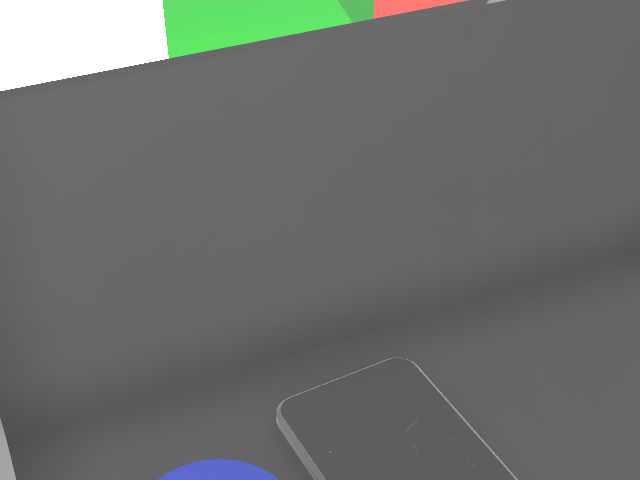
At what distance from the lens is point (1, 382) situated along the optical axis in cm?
43.4

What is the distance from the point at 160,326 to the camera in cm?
45.3

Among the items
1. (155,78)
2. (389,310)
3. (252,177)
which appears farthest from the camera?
(389,310)

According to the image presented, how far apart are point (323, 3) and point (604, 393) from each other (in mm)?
2439

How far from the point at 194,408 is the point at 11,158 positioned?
15.3 cm

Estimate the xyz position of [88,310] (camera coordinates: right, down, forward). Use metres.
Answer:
(-0.099, 0.030, 0.432)

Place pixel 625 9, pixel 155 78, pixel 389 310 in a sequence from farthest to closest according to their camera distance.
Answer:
pixel 389 310
pixel 625 9
pixel 155 78

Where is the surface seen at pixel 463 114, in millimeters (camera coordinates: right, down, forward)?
(65, -57, 456)

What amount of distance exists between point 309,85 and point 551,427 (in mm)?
190

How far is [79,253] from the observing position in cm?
41.4

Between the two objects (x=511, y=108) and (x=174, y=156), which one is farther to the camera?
(x=511, y=108)

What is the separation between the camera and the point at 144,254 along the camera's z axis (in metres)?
0.427

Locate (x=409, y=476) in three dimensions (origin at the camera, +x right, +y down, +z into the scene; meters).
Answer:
(0.038, 0.100, 0.426)

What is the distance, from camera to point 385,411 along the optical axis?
0.456 m

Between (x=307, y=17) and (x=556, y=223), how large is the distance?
2287mm

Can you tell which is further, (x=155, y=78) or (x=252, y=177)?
(x=252, y=177)

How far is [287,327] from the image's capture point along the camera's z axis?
19.11 inches

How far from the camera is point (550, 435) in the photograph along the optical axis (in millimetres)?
454

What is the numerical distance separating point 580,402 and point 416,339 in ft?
0.279

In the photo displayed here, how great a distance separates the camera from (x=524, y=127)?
475 mm

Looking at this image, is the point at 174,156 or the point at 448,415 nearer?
the point at 174,156

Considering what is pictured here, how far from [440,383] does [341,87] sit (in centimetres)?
15.3

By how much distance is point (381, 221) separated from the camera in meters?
0.472
